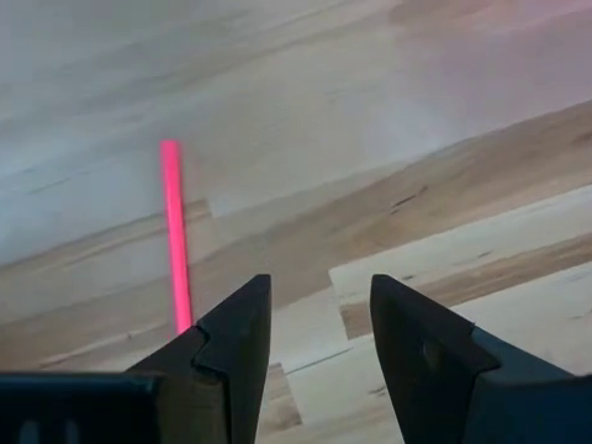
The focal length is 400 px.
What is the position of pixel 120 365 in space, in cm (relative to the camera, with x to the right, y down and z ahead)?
(-9.6, 7.9, 21.6)

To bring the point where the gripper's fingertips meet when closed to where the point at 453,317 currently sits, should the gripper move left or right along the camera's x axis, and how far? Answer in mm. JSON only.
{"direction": "right", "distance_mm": 22}

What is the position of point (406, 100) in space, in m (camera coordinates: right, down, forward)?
(0.054, -0.060, 0.198)

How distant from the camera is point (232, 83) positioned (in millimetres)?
189

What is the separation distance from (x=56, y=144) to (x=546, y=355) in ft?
0.96

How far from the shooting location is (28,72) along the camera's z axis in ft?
0.59

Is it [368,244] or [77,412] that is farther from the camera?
[368,244]

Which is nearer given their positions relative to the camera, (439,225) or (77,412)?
(77,412)

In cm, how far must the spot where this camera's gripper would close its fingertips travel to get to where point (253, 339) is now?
3.8

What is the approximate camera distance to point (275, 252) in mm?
209

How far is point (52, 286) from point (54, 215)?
38 mm

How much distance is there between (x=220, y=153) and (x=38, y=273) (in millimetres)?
112

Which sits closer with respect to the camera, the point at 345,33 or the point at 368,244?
the point at 345,33

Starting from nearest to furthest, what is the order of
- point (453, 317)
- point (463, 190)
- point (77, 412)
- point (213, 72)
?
point (77, 412) → point (453, 317) → point (213, 72) → point (463, 190)

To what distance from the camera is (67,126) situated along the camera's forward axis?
18.6cm

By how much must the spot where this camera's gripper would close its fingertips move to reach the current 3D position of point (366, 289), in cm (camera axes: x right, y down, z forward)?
(3.0, 1.7, 10.9)

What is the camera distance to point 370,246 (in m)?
0.21

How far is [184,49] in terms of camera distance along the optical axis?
18.4 centimetres

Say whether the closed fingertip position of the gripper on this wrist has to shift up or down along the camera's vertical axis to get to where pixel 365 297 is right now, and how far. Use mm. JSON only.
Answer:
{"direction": "down", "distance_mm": 22}

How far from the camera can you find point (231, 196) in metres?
0.20

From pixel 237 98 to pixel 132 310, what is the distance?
0.12 m

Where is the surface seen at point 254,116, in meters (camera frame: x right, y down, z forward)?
(-0.020, -0.051, 0.193)

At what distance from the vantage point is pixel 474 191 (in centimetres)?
21.2

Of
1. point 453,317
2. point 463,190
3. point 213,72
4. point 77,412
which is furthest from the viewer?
point 463,190

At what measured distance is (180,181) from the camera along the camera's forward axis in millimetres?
196

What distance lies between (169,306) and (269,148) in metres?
0.10

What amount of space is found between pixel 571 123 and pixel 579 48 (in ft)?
0.12
